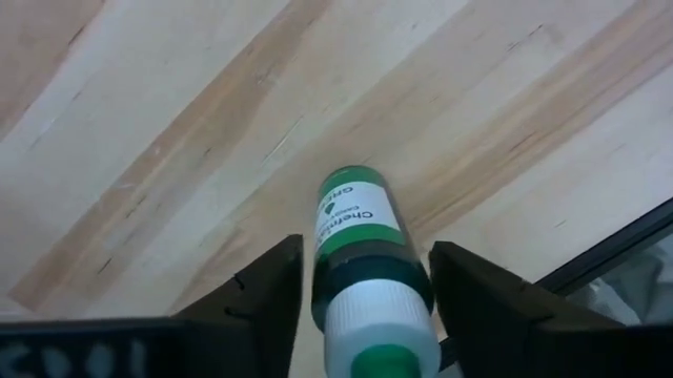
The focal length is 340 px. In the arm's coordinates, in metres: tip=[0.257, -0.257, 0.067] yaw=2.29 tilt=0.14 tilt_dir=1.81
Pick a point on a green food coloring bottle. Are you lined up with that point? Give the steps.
Green food coloring bottle: at (355, 227)
Spot straight below the gripper: (371, 251)
Offset right in the picture ≈ -0.006 m
Offset up in the picture ≈ 0.012 m
Picture right, in the arm's axes = (cos(yaw), sin(yaw)) = (cos(2.29), sin(2.29)) = (-0.659, 0.752)
Picture up, in the arm's axes = (-sin(yaw), cos(yaw)) = (-0.752, -0.659)
Move = offset right * picture right + offset up * picture up = -0.006 * (-0.659, 0.752) + 0.012 * (-0.752, -0.659) = (-0.005, -0.012) m
New position = tip + move = (0.257, -0.257) + (-0.005, -0.012) = (0.252, -0.269) m
Length of the move = sqrt((-0.005)^2 + (-0.012)^2) = 0.013 m
Lined up (within 0.02 m)? 0.013 < 0.02, so yes
